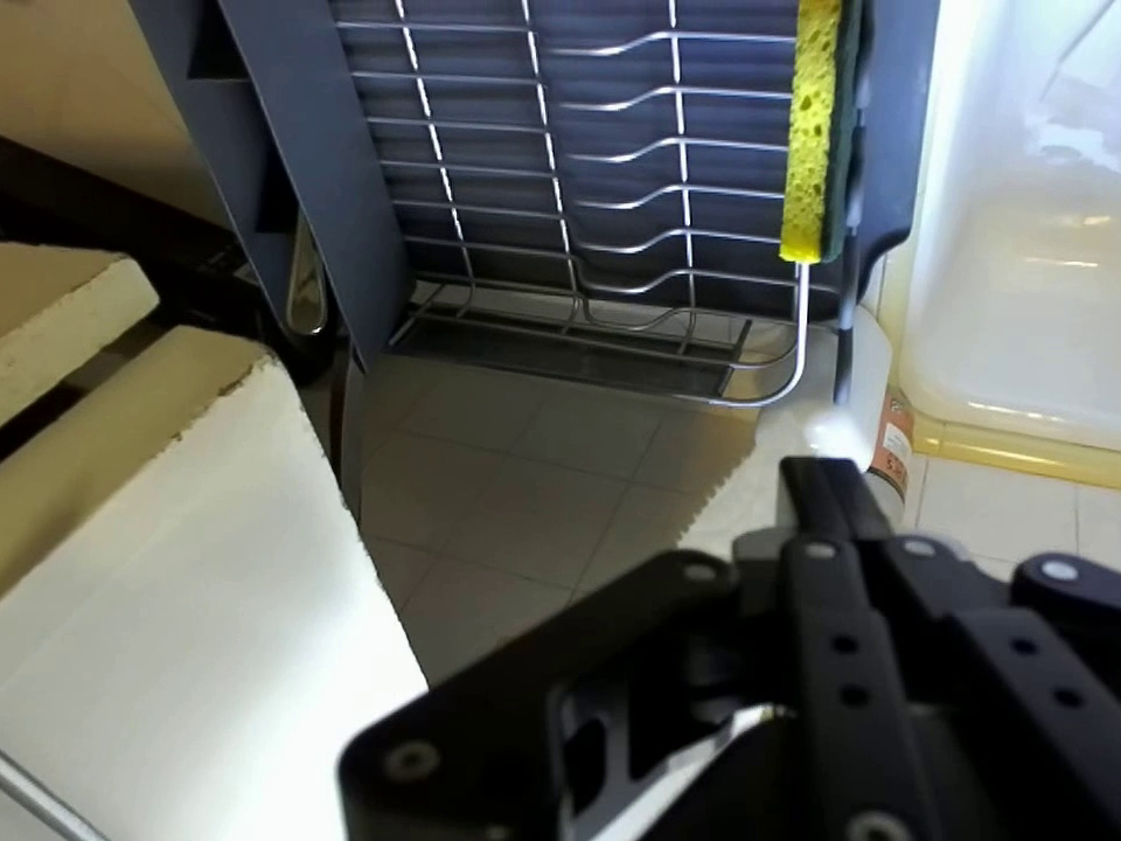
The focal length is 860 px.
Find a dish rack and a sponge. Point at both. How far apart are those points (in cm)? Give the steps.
Dish rack: pixel (515, 150), depth ≈ 55.5 cm
Sponge: pixel (821, 126), depth ≈ 35.2 cm
Offset in the image plane ≈ 16.9 cm
Depth offset = 55.5 - 35.2 = 20.3 cm
Straight-line distance = sqrt(offset in the image plane^2 + depth offset^2) = sqrt(16.9^2 + 20.3^2) = 26.4 cm
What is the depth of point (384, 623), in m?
0.386
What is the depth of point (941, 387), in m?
0.674
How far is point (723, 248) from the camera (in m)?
0.552
